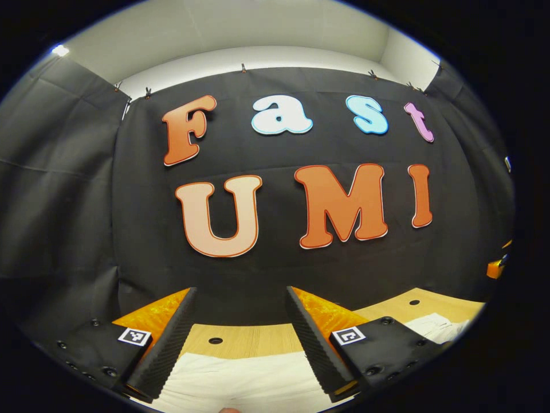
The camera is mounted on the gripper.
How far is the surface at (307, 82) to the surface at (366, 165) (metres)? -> around 0.491 m
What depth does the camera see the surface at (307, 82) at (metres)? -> around 0.650 m
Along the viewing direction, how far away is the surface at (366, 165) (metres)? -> around 0.652 m
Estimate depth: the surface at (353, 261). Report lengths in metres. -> around 0.647 m
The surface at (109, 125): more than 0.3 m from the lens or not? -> yes
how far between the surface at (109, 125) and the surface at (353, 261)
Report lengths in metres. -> around 1.282 m
